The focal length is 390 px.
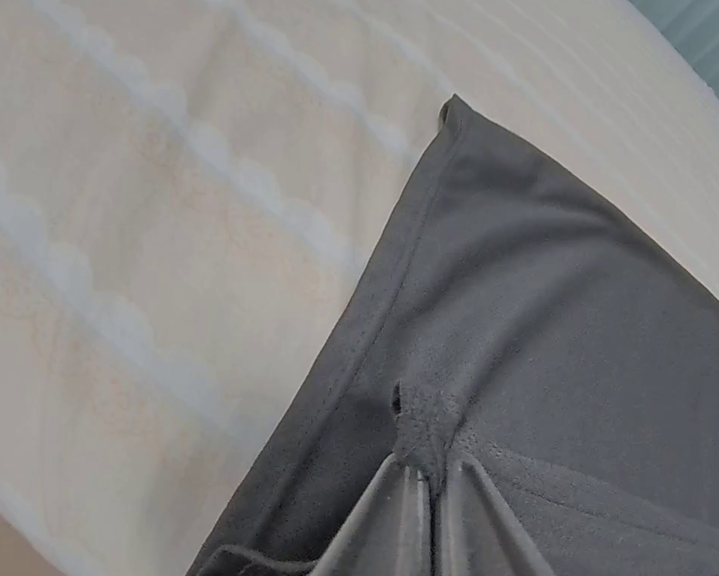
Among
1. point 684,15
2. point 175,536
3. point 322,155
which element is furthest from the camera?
point 684,15

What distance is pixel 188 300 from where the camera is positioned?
0.457 ft

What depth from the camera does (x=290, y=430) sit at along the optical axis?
134 millimetres

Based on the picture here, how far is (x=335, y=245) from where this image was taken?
168 mm

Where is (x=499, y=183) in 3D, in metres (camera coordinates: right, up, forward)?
(0.079, 0.060, 0.207)

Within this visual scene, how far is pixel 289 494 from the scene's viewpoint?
0.409ft

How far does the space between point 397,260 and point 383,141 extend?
0.072 m

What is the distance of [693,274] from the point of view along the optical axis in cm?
27.8

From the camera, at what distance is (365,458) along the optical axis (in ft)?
0.451

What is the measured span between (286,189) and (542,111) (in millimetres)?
230

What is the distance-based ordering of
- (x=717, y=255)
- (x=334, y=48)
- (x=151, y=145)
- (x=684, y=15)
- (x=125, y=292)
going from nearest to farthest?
(x=125, y=292) → (x=151, y=145) → (x=334, y=48) → (x=717, y=255) → (x=684, y=15)

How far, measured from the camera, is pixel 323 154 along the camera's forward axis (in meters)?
0.182

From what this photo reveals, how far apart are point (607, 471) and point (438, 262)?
0.136 metres

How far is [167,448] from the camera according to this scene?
0.395ft

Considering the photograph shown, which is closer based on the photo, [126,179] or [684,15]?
[126,179]

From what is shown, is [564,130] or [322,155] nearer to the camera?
[322,155]

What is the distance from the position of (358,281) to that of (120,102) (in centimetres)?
13.3

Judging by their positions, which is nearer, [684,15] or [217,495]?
[217,495]

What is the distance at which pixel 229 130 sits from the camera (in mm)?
169

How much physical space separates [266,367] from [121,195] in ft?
0.285

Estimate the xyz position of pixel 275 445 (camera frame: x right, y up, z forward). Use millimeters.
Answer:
(-30, -54, 131)

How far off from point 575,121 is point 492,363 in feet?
0.842

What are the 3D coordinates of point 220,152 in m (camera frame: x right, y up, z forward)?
(-0.062, 0.057, 0.163)
